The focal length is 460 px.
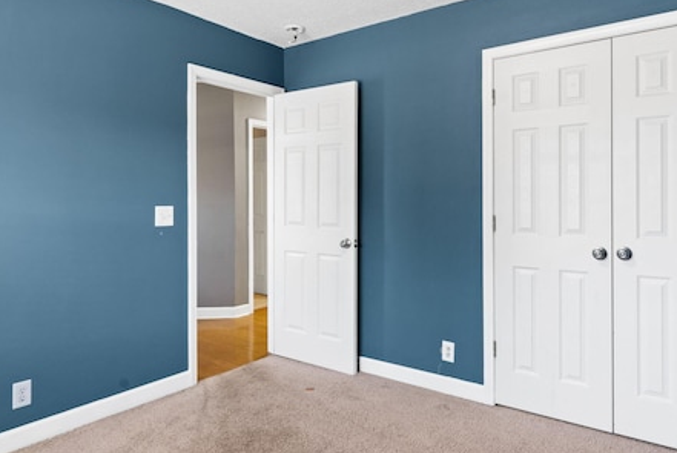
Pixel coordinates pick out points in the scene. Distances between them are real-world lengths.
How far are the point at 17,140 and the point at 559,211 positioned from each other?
9.50ft

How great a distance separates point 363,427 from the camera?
8.59 feet

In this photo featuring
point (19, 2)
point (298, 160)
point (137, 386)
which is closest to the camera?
point (19, 2)

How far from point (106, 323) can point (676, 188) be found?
10.3ft

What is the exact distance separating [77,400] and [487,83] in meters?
2.98

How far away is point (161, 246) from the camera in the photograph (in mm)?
2989

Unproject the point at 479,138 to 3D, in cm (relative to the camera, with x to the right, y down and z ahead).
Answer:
(88, -55, 285)

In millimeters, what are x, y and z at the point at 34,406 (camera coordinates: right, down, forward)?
(-1561, 916, 2449)

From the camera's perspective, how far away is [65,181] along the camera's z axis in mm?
2509

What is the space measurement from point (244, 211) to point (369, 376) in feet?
8.22

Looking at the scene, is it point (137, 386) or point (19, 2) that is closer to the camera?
point (19, 2)

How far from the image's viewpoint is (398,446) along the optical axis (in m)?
2.43

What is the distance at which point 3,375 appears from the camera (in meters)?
2.33

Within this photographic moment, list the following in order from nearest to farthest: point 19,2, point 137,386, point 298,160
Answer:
point 19,2
point 137,386
point 298,160

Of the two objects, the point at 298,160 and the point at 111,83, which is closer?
the point at 111,83

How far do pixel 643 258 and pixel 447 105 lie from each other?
1.41m

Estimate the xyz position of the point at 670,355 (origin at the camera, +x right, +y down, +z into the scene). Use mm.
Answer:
(1647, 633, 2353)

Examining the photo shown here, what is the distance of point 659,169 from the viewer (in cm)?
232

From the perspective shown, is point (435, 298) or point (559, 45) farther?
point (435, 298)

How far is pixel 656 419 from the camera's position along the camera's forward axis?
2.41 meters

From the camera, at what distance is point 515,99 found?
2712mm

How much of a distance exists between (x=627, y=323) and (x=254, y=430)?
205 cm

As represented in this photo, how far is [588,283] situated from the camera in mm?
2546
